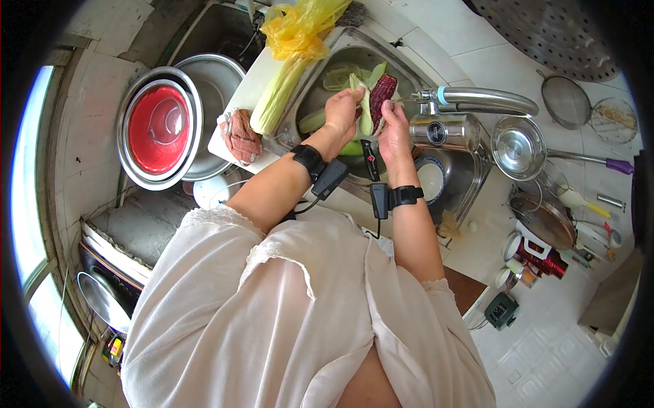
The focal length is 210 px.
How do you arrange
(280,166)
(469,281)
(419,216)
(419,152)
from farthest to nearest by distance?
(469,281) → (419,152) → (419,216) → (280,166)

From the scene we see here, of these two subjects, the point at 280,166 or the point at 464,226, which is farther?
the point at 464,226

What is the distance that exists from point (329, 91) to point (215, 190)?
0.665 m

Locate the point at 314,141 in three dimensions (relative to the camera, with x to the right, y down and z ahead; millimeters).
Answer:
(-28, -107, 346)

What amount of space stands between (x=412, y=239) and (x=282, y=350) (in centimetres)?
29.2

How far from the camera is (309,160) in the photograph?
337 mm

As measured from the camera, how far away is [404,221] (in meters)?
0.365

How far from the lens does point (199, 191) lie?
0.878 meters

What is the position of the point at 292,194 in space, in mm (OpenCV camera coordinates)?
(-63, -15, 336)

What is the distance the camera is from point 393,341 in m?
0.151

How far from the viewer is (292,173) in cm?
32.6

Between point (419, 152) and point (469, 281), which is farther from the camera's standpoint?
point (469, 281)

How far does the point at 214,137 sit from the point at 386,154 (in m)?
0.382

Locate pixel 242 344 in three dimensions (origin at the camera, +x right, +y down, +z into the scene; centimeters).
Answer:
(-6.4, 10.2, 11.6)

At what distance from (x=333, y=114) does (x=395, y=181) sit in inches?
6.97

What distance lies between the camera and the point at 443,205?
2.423 feet

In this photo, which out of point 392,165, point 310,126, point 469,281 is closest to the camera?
point 392,165

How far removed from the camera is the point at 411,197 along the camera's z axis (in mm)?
372

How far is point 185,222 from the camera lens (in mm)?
224

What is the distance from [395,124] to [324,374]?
16.10 inches

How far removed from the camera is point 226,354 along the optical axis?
0.103 metres

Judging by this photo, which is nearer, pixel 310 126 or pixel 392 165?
pixel 392 165

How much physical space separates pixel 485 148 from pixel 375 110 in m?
0.506
